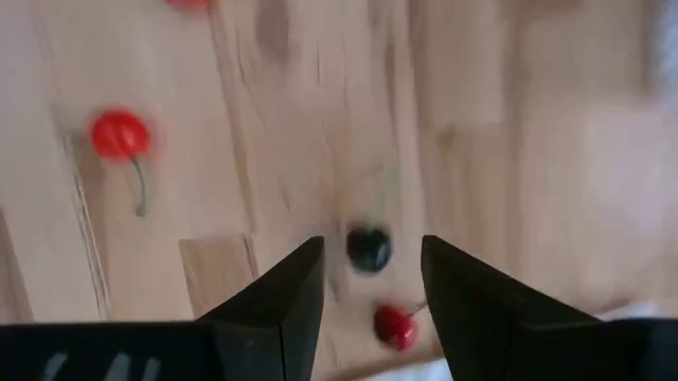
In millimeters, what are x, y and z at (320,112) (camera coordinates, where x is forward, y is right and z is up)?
(174, -13, 40)

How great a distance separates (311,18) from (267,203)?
0.095 m

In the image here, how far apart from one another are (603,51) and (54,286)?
31.5cm

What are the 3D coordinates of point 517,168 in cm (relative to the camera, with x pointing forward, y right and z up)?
(18.0, 9.0, 1.2)

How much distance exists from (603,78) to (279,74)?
0.164 metres

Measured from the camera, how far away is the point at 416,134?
17.7 centimetres

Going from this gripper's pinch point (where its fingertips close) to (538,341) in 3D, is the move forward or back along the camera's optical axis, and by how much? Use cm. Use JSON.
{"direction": "back", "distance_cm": 5.7}

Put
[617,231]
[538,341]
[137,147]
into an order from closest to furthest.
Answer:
1. [538,341]
2. [137,147]
3. [617,231]

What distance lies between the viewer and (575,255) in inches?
7.44

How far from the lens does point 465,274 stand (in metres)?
0.077

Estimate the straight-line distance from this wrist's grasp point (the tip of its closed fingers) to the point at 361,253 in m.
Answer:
0.060

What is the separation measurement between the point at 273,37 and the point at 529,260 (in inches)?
7.04

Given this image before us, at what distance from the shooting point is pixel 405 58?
0.170 meters

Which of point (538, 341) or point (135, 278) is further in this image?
point (135, 278)

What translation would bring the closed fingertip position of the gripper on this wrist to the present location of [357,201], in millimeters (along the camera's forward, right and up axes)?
(73, -4, 13)

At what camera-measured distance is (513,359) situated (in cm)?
5.9

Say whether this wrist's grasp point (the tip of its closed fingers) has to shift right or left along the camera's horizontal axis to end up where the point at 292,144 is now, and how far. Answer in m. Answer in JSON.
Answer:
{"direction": "left", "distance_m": 0.038}

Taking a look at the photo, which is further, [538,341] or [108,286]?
[108,286]

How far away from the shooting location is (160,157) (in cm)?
17.7

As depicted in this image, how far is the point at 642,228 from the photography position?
0.612ft

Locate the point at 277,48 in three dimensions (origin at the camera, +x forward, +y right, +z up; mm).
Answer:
(169, -34, 71)

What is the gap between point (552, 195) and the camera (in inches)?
7.20

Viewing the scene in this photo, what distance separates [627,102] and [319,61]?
15.9cm

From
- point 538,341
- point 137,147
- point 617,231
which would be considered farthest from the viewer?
point 617,231

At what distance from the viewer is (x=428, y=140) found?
17.7 centimetres
